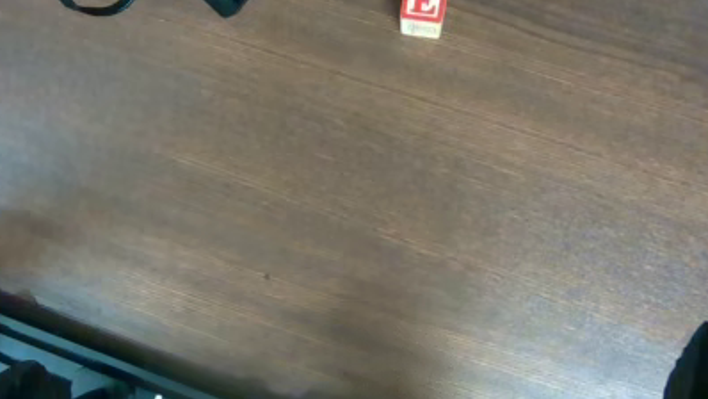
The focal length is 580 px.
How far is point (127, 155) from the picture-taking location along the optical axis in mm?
450

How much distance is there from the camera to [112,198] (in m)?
0.45

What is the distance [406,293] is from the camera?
0.42 metres

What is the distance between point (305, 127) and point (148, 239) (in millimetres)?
149

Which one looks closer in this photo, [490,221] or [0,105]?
[490,221]

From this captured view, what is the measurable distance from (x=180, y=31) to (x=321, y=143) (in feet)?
0.48

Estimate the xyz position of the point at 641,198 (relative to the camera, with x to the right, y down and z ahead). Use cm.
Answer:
(20.5, -0.1, 41.8)

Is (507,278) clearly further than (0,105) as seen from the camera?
No

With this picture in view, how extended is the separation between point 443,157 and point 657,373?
0.21 metres

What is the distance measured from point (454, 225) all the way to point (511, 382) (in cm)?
11.7

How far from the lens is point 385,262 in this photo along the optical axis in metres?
0.43

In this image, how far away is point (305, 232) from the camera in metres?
0.43

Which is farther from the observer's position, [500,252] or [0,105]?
[0,105]

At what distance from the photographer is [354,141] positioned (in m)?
0.44

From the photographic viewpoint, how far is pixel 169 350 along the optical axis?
1.424 ft

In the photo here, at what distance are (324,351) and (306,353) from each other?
13 mm

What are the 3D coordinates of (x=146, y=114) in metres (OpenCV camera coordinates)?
(-0.165, -0.067, 0.452)

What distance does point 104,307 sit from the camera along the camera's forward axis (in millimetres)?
441

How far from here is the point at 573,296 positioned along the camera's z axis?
41.5 centimetres

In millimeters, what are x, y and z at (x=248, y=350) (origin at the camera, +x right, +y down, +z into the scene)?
(-79, 112, 430)

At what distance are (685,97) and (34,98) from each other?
50.3 centimetres
